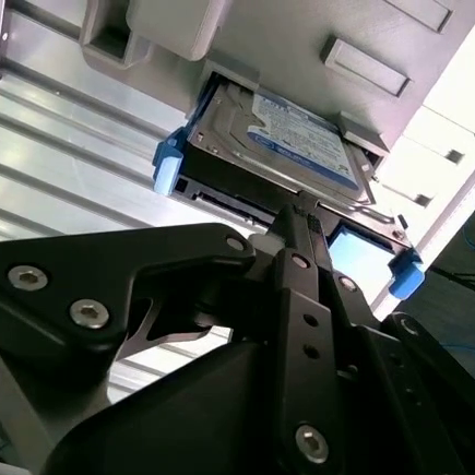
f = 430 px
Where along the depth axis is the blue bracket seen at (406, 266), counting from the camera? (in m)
0.180

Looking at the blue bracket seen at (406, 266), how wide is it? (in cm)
1.8

